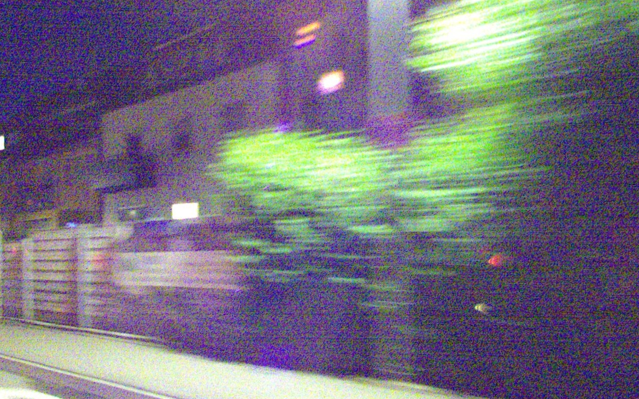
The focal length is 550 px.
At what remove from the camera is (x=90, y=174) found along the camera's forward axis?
20.8 m

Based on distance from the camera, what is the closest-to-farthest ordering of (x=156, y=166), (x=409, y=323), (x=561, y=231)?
1. (x=561, y=231)
2. (x=409, y=323)
3. (x=156, y=166)

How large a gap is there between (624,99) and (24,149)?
30606mm

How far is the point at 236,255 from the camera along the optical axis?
7.30m

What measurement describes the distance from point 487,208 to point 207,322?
417 cm

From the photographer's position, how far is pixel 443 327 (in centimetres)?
567

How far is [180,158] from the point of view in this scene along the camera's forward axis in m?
19.6

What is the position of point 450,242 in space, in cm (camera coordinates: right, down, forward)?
(129, 43, 571)

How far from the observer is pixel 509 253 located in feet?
18.0

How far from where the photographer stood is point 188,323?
7837mm

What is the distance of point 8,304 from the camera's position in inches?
434

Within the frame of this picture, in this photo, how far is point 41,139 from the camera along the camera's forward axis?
1124 inches

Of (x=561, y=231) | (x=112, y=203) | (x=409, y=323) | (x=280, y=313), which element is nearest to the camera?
(x=561, y=231)

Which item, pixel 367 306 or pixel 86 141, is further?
pixel 86 141

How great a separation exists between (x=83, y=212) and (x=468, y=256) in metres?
24.2

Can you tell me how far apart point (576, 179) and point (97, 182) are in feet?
63.0

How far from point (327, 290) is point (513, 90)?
282 centimetres

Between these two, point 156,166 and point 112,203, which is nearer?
point 156,166

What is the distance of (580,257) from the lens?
5.13 meters

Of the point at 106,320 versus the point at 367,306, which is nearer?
the point at 367,306

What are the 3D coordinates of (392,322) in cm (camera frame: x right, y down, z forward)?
(78, 129, 598)

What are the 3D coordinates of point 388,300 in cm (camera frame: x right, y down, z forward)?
(74, 107, 601)

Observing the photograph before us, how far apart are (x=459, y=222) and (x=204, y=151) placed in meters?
14.4
